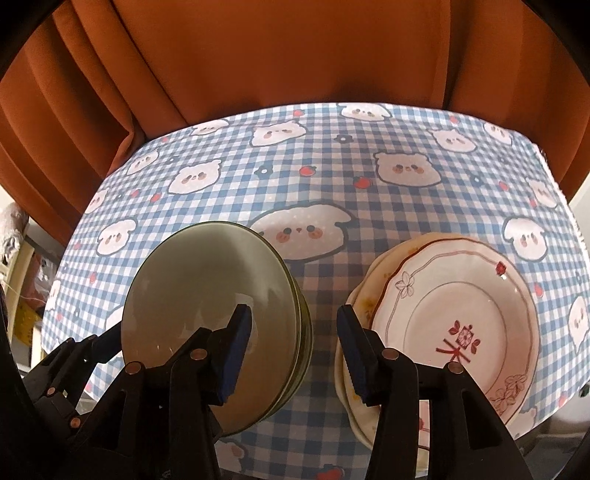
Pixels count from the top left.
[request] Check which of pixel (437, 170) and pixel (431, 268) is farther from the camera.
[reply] pixel (437, 170)
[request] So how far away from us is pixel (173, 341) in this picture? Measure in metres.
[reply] 0.140
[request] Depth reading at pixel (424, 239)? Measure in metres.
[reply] 0.181
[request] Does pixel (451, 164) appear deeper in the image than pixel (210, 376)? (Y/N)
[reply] Y
